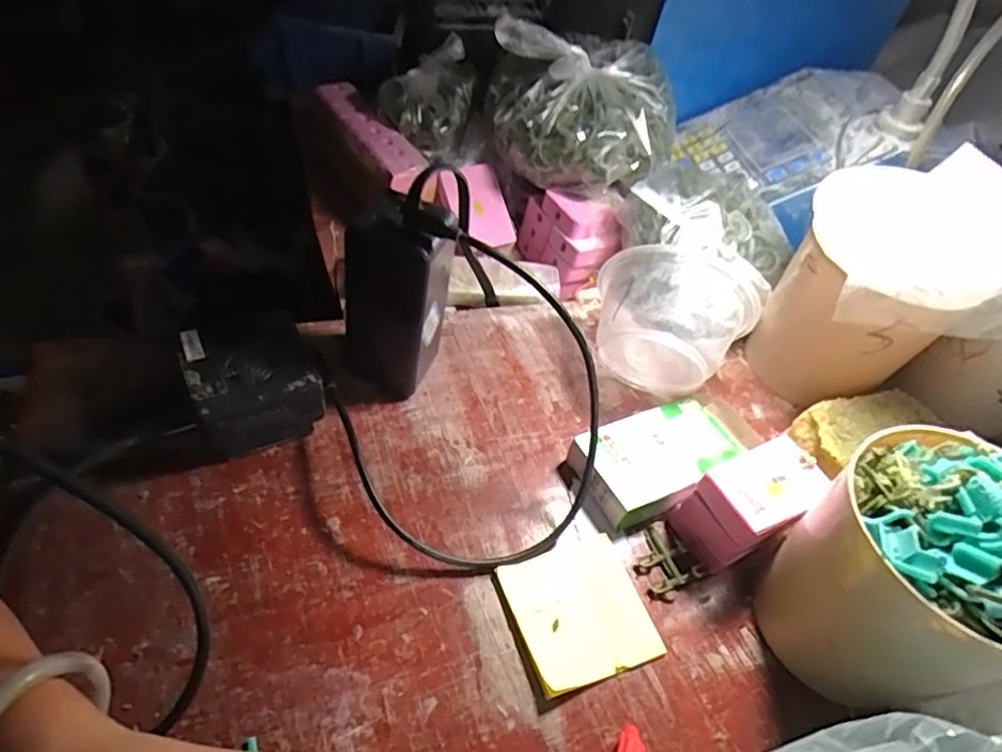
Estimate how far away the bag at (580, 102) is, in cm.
50.9
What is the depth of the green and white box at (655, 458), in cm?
40.5
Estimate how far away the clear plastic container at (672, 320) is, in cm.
45.0
